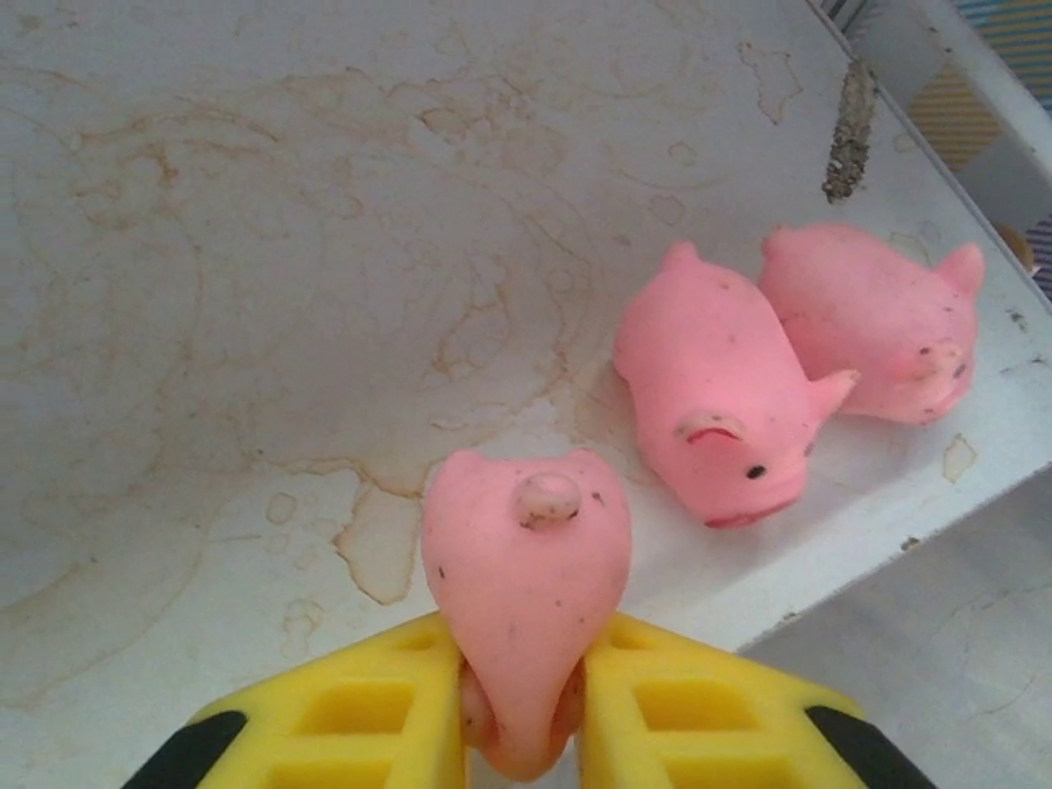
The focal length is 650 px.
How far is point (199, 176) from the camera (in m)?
0.132
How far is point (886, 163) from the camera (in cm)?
16.3
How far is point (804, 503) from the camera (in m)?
0.126
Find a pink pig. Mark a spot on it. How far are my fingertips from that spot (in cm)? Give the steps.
Where the fingertips would meet: at (522, 641), depth ≈ 9.3 cm
Pink pig: at (526, 577), depth ≈ 7.3 cm
Ahead = object depth - fingertip depth = 7.3 - 9.3 = -2.0 cm
Right of the fingertips ≈ 0.0 cm
Down from the fingertips ≈ -1.5 cm
Total distance = sqrt(ahead^2 + right^2 + down^2) = sqrt((-2.0)^2 + 0.0^2 + (-1.5)^2) = 2.5 cm
